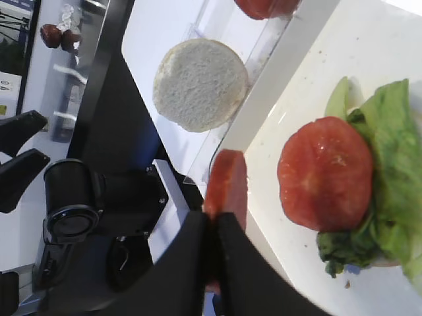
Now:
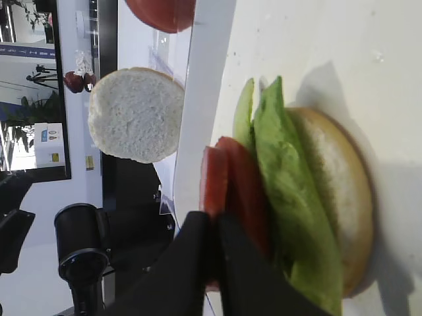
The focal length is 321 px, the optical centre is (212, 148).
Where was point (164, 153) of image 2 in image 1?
[208, 125]
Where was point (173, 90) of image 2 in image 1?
[239, 70]
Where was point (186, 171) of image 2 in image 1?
[231, 146]
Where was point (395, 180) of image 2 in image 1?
out of view
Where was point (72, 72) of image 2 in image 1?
[54, 26]
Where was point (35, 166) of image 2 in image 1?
out of view
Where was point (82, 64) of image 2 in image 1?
[68, 20]
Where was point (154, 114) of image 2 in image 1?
[214, 88]
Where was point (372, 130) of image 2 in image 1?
out of view
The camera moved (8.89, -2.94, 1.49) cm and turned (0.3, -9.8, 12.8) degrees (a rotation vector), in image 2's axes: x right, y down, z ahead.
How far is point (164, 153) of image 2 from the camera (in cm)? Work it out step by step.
In image 1: (208, 125)
Lens distortion: small
Corrected for the turn = (208, 125) rotated by (-0.3, 9.8, -12.8) degrees = (258, 122)
Shift in x = 258 − 164 = 94 px
Pixels from centre = 258 − 212 = 46 px
Depth = (focal length × move right − pixels from centre × move ahead) ÷ shift = (321 × 8.89 − 46 × 1.49) ÷ 94 = (2853.69 − 68.54) ÷ 94 = 2785.15 ÷ 94 = 29.6 cm
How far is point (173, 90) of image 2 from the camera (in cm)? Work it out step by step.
In image 1: (239, 70)
Lens distortion: small
Corrected for the turn = (239, 70) rotated by (-0.3, 9.8, -12.8) degrees = (277, 60)
Shift in x = 277 − 173 = 104 px
Pixels from centre = 277 − 212 = 65 px
Depth = (focal length × move right − pixels from centre × move ahead) ÷ shift = (321 × 8.89 − 65 × 1.49) ÷ 104 = (2853.69 − 96.85) ÷ 104 = 2756.84 ÷ 104 = 26.5 cm
